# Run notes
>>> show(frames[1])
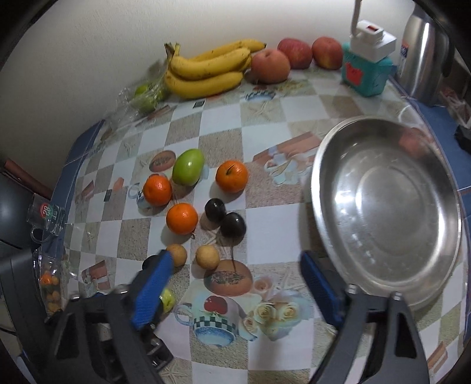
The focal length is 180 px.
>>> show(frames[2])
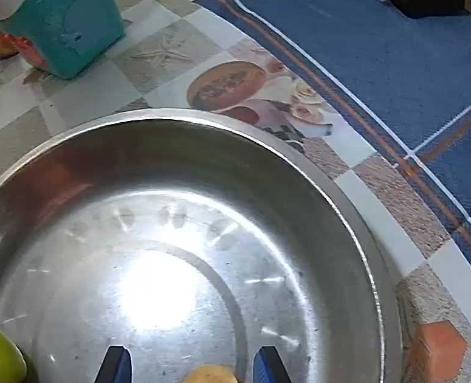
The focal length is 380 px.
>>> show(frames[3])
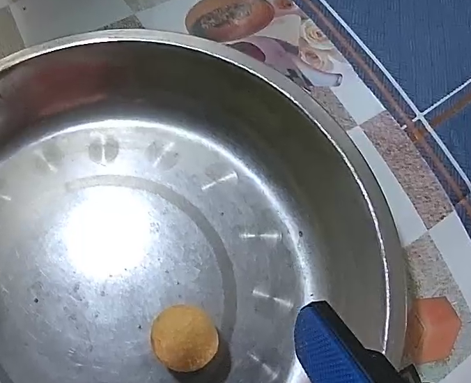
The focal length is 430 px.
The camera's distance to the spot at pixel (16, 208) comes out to 0.18 m.
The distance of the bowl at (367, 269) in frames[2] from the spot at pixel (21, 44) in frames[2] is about 0.28 m.
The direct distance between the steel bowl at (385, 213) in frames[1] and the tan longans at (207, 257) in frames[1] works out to 0.21 m.
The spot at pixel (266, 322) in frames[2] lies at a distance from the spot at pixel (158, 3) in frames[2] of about 0.28 m.
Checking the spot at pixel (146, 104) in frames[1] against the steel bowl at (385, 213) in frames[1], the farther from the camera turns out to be the spot at pixel (146, 104) in frames[1].
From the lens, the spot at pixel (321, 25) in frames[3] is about 0.24 m away.
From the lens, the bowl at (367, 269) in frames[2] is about 0.14 m away.
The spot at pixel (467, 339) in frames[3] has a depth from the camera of 0.17 m.
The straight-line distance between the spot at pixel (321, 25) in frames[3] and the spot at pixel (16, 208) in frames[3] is 0.20 m.
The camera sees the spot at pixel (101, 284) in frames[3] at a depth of 0.17 m.
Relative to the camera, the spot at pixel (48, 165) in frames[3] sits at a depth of 0.19 m.
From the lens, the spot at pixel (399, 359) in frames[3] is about 0.14 m away.
